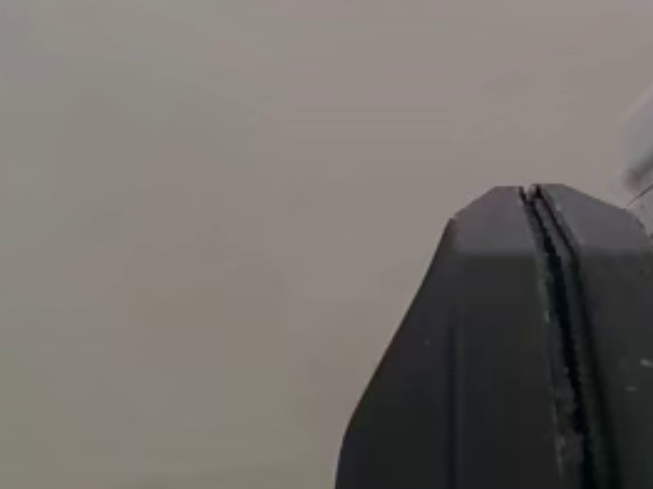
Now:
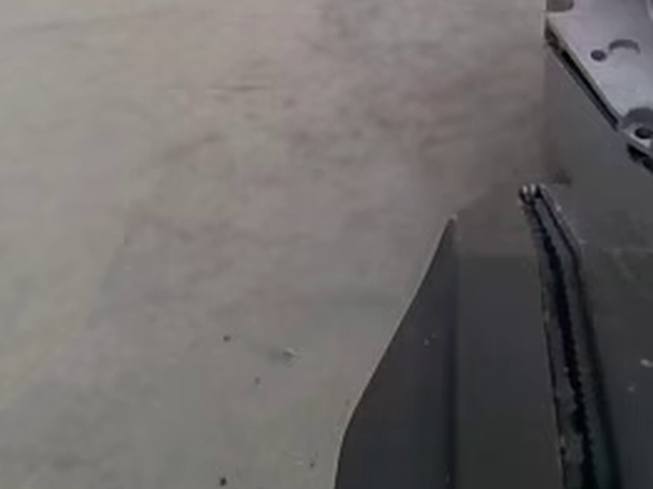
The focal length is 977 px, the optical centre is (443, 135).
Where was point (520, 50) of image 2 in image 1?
hidden
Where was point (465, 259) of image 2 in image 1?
on the gripper
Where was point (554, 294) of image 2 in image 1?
on the gripper
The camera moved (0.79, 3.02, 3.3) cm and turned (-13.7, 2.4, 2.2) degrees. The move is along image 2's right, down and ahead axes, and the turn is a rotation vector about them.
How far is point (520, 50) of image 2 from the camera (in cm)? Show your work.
Same point in image 1: hidden, so can't triangulate
Depth ≈ 20.9 cm
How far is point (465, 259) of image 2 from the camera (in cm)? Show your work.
Same point in image 1: it moves with the camera, so can't triangulate
Depth ≈ 7.8 cm
